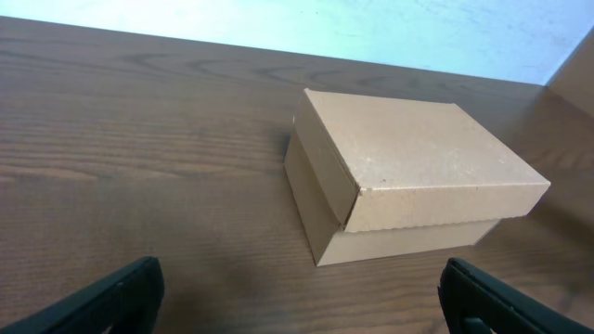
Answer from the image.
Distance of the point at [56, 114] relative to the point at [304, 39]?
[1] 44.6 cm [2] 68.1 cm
[1]
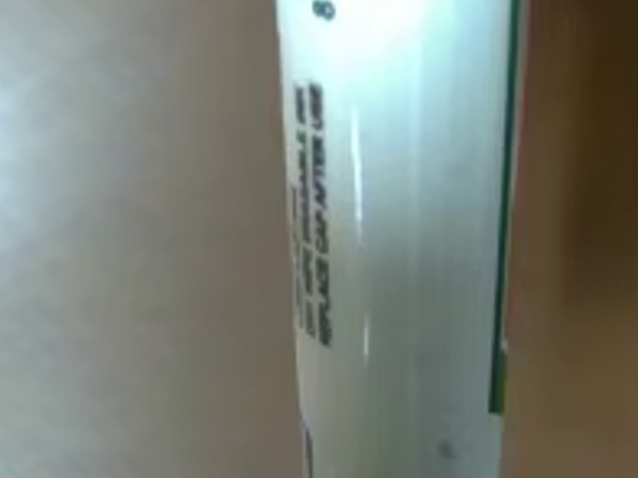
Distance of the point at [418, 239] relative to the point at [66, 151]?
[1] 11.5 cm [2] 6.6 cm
[1]
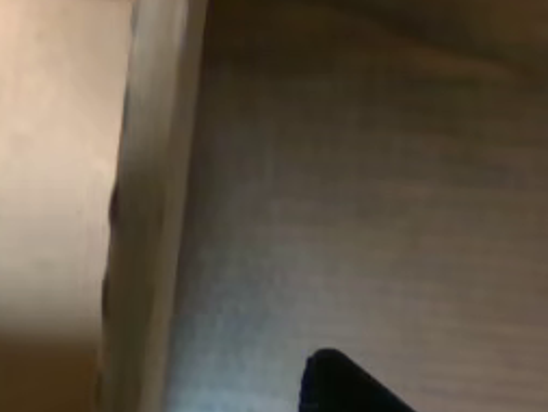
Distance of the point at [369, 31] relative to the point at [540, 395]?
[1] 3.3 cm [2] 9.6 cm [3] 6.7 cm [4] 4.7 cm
[2]
